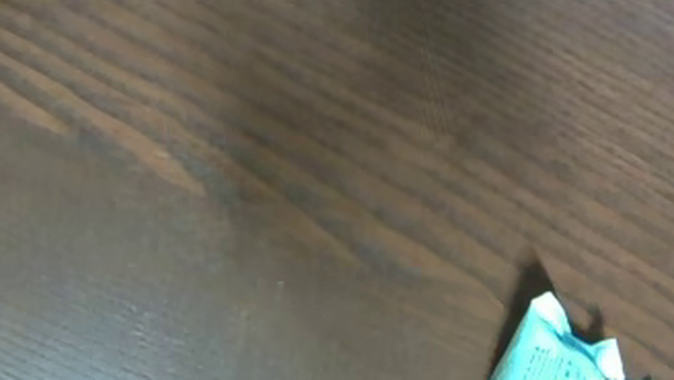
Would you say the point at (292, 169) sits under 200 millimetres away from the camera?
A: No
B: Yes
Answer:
A
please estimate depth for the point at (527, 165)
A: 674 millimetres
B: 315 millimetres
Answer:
B
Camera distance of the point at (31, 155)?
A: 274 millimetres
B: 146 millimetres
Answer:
A
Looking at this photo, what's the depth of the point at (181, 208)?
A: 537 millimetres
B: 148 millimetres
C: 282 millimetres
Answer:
C
